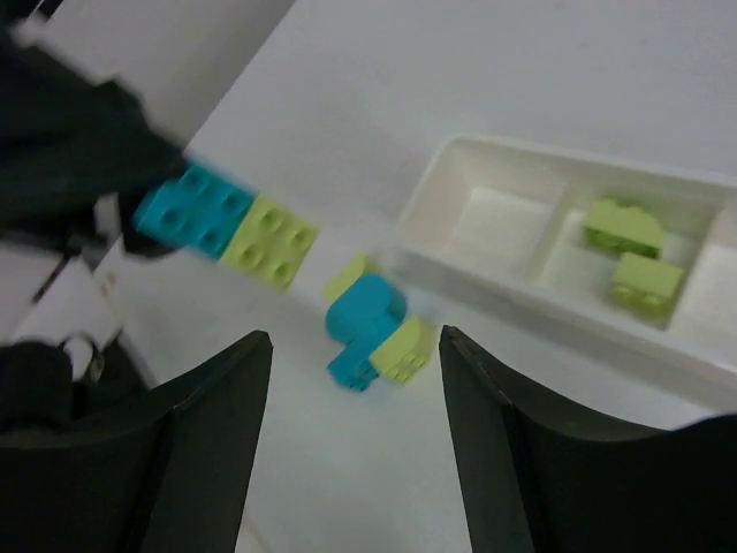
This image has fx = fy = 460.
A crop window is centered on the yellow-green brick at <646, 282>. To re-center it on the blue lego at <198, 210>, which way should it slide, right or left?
Left.
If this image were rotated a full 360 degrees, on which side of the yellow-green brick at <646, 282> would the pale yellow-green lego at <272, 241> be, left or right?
Left.
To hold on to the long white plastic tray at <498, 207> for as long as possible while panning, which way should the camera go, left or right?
Right.
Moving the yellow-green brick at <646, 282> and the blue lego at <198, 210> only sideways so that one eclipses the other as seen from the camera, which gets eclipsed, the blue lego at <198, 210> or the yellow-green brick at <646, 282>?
The yellow-green brick.
